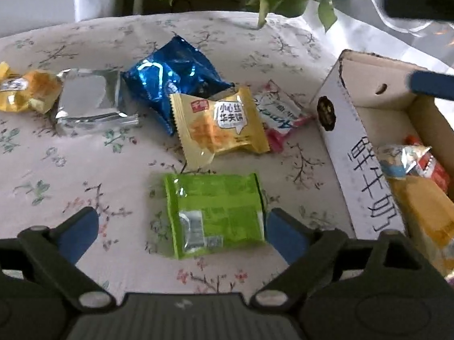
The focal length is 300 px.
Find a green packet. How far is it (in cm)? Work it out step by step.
Location: (215, 214)
Edge pixels: (168, 217), (263, 201)
Span in the image = √((263 - 168)² + (217 - 201)²) = 96 px
Real span ≈ 7.4 cm
Distance from the camera = focal length · real span / span in the image = 300 · 7.4 / 96 = 23.1 cm
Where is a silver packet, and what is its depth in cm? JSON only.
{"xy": [89, 103], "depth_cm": 24.1}
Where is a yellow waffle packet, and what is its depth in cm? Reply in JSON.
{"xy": [218, 128], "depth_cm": 25.3}
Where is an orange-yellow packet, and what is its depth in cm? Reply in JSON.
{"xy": [19, 88], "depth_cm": 24.8}
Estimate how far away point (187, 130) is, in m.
0.249
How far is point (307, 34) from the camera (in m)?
0.445
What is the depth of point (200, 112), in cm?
24.9
